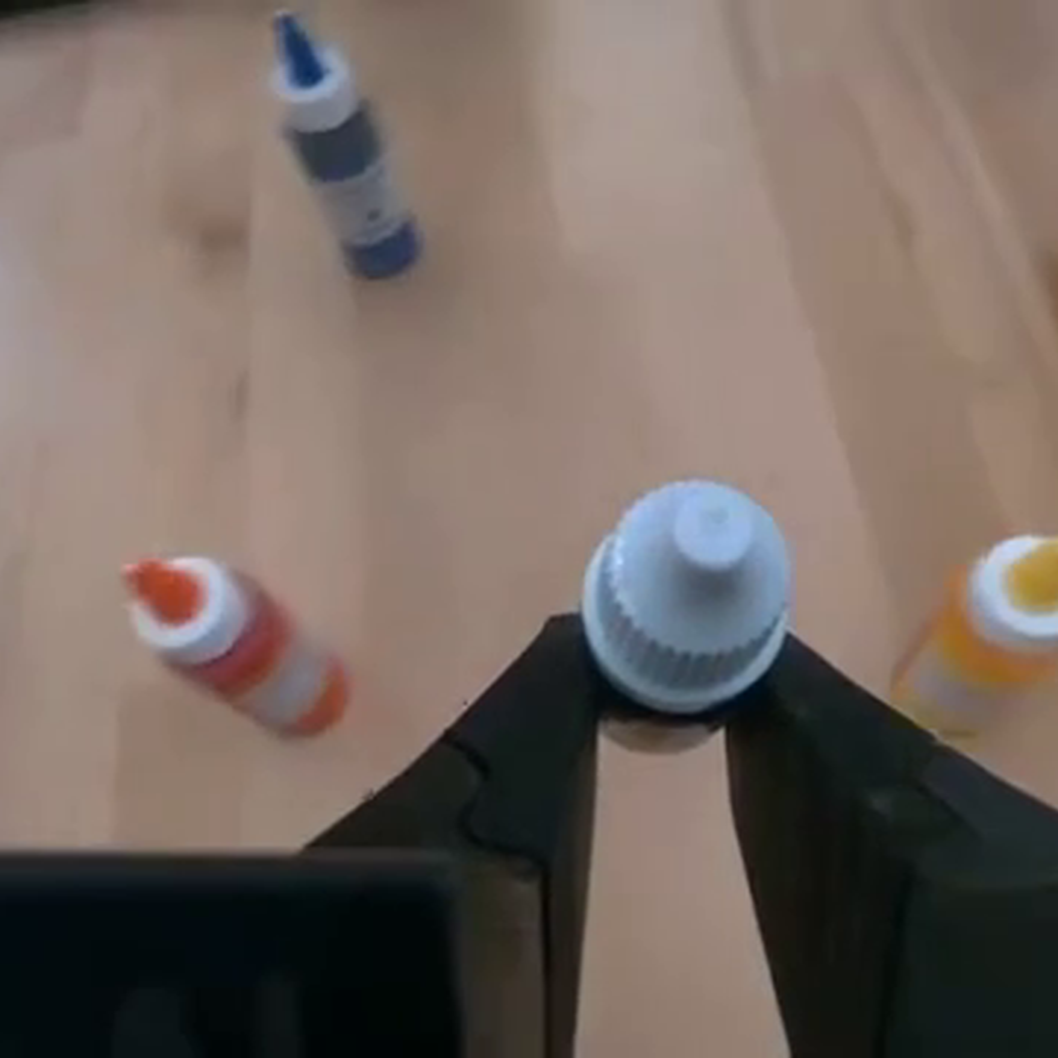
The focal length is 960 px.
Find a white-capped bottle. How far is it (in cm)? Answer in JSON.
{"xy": [686, 601], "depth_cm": 7.4}
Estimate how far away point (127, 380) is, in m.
0.416
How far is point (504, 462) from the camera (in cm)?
37.5
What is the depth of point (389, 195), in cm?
39.0
